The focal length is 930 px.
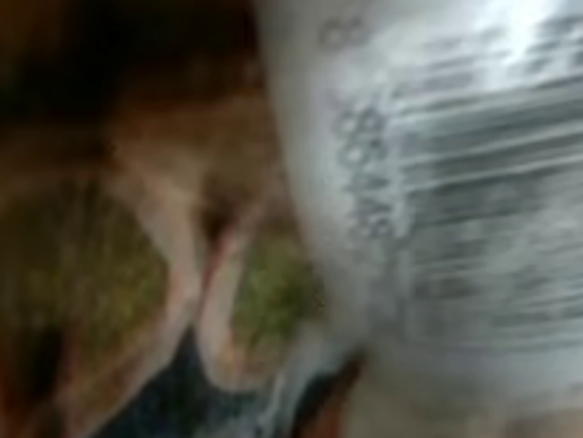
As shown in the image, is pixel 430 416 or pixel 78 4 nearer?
pixel 78 4

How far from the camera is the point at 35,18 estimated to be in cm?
6.2

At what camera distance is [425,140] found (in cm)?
6.8

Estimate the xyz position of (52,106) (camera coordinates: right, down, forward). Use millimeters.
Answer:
(-16, -8, 66)

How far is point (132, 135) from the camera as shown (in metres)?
0.07

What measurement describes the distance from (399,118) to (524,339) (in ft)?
0.08

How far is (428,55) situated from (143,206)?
0.02 meters

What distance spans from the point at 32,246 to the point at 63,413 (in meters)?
0.01

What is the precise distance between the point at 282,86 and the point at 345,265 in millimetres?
16

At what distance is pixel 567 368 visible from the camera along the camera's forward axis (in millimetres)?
78

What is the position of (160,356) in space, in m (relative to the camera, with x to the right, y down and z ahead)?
(-0.010, 0.011, 0.074)

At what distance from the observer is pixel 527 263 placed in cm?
7.3

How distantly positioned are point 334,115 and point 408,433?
0.03 m

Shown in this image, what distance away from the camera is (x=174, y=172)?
0.07 metres

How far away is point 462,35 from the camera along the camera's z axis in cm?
6.4

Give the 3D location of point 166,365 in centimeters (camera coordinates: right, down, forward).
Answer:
(-1.0, 1.1, 7.4)

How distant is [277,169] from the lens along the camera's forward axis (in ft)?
0.23

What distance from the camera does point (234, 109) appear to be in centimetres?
6.8
